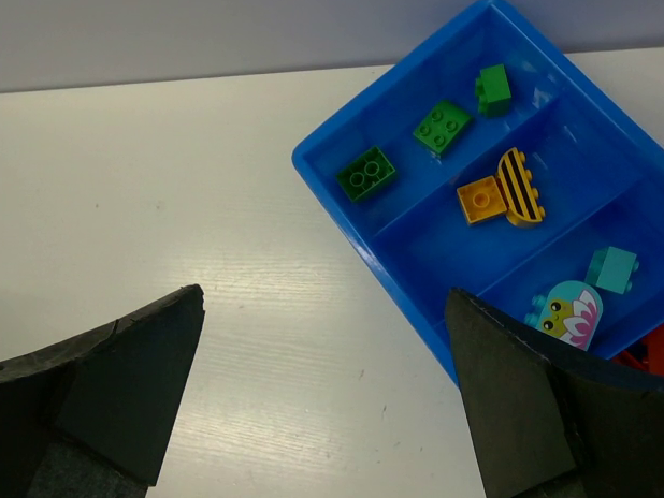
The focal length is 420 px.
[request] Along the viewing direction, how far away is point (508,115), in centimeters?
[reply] Around 36.7 cm.
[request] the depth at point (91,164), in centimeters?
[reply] Around 48.9 cm.
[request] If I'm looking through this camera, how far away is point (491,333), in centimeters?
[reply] Around 10.4 cm.
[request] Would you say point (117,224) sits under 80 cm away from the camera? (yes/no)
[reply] Yes.
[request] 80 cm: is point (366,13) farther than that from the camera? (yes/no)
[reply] No.
